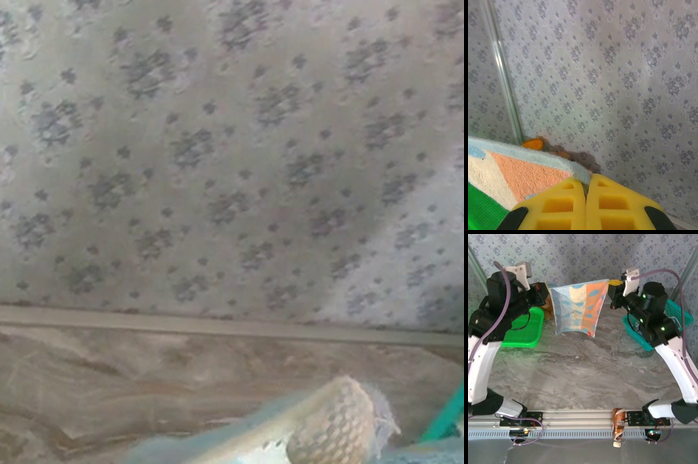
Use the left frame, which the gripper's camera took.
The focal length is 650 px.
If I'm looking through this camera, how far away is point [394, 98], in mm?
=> 608 millimetres
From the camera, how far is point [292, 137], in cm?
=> 62.4 centimetres
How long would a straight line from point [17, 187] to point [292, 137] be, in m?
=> 0.250 metres
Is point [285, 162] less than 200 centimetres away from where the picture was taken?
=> yes
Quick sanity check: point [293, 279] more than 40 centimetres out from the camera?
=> yes
